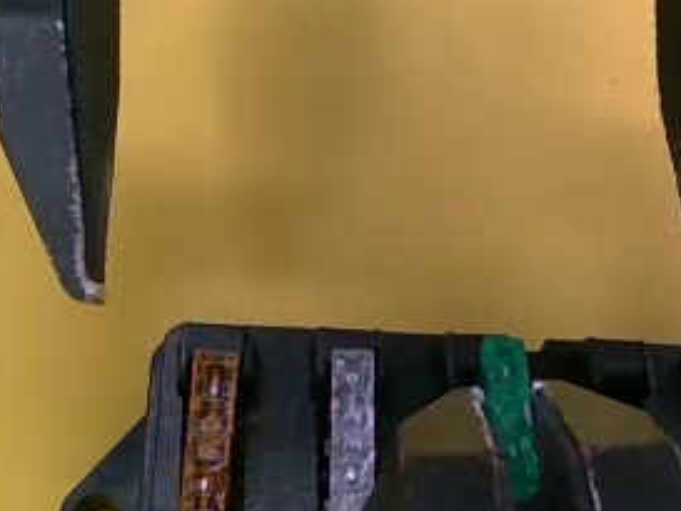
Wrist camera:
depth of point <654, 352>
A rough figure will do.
0.13 metres from the camera.

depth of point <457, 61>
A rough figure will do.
0.18 metres from the camera.

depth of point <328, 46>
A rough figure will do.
0.18 metres from the camera.

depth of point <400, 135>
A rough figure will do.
0.17 metres from the camera.

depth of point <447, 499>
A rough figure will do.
0.07 metres from the camera.

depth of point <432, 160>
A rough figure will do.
0.17 metres from the camera.

